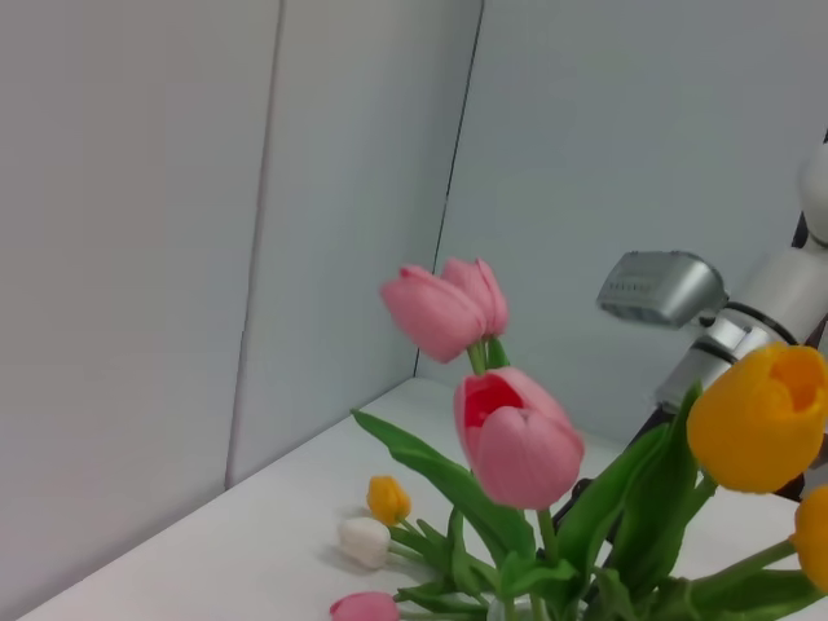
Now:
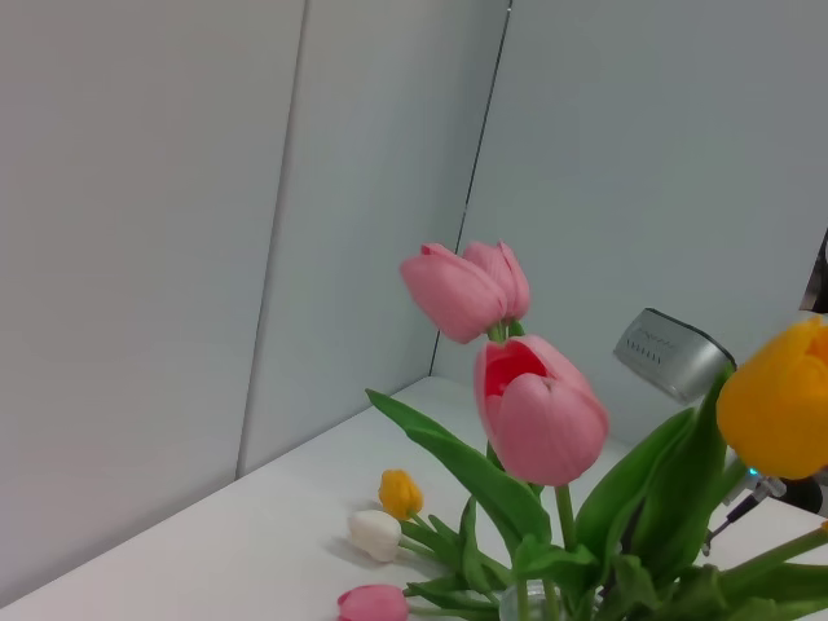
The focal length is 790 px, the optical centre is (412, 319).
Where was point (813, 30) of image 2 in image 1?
[780, 27]
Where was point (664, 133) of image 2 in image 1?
[637, 132]
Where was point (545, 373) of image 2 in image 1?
[521, 404]
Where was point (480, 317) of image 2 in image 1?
[459, 338]
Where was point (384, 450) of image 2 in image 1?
[371, 455]
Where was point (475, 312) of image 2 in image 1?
[454, 333]
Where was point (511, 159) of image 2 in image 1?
[488, 161]
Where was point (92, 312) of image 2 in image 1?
[76, 334]
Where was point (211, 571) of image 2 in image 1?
[203, 584]
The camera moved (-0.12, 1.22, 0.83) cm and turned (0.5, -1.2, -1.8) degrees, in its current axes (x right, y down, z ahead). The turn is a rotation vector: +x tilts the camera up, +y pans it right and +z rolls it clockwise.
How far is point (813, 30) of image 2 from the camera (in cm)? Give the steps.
Match in image 1: (780, 27)
Lens distortion: small
With the camera's turn undone = (780, 27) rotated by (-0.5, 1.2, 1.8) degrees = (808, 44)
Shift in y = 44 − 30 = 14 px
Pixels from centre = 44 − 319 = -275 px
Depth = (focal length × move down − pixels from centre × move ahead) / shift = (790 × 1.22 − (-275) × 0.83) / 14 = (963.8 − (-228.25)) / 14 = 1192.05 / 14 = 85.1 cm
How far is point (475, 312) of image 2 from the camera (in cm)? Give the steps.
Match in image 1: (454, 333)
Lens distortion: small
With the camera's turn undone = (454, 333) rotated by (-0.5, 1.2, 1.8) degrees = (470, 341)
Shift in y = 341 − 312 = 29 px
Pixels from centre = 341 − 319 = 22 px
Depth = (focal length × move down − pixels from centre × move ahead) / shift = (790 × 1.22 − 22 × 0.83) / 29 = (963.8 − 18.26) / 29 = 945.54 / 29 = 32.6 cm
